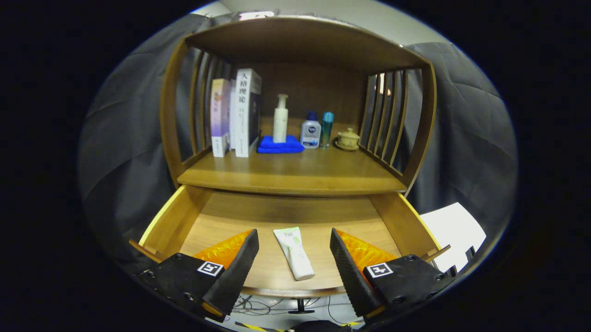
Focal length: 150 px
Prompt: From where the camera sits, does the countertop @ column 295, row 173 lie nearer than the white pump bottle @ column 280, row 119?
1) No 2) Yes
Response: 2)

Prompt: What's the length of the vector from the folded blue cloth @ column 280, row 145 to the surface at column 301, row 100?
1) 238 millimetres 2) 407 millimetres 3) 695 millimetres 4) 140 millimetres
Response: 1)

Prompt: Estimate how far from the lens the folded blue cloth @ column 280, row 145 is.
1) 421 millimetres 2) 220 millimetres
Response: 1)

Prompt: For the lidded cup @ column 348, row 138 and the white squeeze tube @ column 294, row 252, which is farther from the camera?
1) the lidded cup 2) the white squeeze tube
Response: 1)

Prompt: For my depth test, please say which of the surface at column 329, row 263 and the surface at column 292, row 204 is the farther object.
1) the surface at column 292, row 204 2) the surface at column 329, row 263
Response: 1)

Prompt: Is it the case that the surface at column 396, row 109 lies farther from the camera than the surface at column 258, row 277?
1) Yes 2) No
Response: 1)

